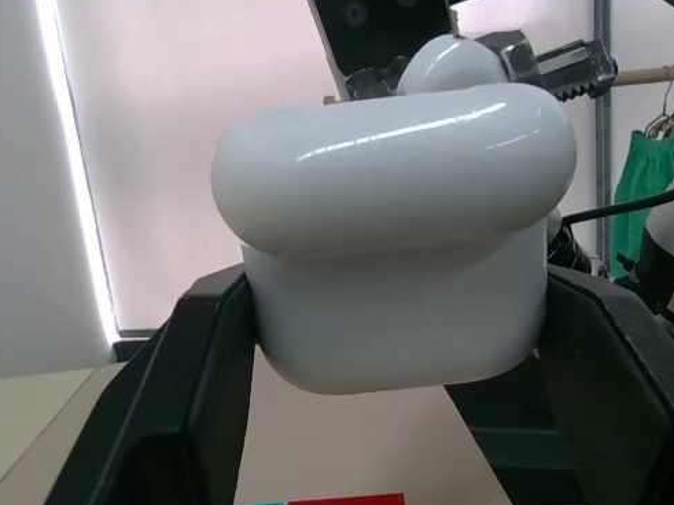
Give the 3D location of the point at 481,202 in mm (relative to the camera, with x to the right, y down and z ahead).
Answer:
(20, -7, 75)

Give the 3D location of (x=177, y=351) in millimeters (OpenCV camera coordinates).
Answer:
(-21, 13, 71)

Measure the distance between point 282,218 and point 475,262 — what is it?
0.032m

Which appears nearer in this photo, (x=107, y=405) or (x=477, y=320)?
(x=107, y=405)

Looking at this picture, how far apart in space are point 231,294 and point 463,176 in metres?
0.041

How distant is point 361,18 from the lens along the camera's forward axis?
0.176 m

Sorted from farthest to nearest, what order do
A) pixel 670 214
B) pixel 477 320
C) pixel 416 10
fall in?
1. pixel 670 214
2. pixel 416 10
3. pixel 477 320

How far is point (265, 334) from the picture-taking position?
0.312ft

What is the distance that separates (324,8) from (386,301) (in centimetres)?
12.4

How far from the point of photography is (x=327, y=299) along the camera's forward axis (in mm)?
89

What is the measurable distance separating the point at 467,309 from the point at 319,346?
26 millimetres

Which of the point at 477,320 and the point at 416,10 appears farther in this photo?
the point at 416,10

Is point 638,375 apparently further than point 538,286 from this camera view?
No

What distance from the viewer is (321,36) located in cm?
19.0

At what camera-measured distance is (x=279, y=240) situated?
0.258 feet

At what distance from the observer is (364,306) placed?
0.090 m

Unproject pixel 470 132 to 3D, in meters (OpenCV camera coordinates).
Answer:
(0.018, -0.016, 0.074)

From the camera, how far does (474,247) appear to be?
0.281ft

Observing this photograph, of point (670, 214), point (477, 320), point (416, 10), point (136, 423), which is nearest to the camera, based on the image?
point (136, 423)

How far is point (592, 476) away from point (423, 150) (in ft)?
0.167

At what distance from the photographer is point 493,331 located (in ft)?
0.296

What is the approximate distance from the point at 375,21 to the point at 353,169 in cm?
12.2

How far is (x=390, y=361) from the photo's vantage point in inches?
3.65
